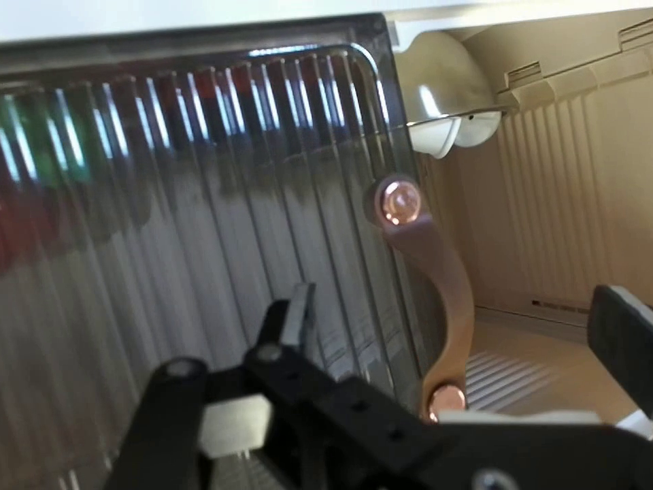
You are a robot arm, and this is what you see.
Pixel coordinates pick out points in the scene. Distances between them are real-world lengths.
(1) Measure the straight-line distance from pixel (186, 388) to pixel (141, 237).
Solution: 0.062 m
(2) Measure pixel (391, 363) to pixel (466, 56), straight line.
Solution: 0.254 m
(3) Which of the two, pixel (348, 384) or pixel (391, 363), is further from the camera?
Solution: pixel (391, 363)
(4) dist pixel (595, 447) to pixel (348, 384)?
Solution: 0.046 m
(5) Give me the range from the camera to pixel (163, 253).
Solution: 0.153 m
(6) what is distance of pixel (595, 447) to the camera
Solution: 0.087 m
